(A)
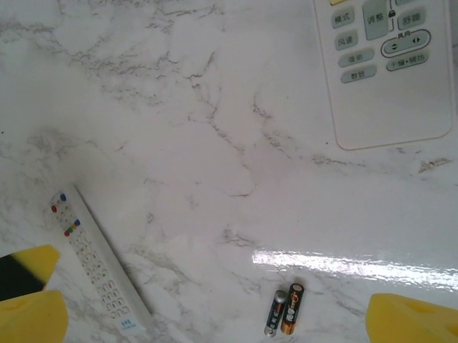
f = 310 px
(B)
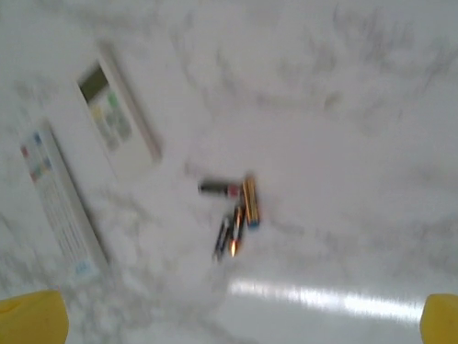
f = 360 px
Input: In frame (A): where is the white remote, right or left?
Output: left
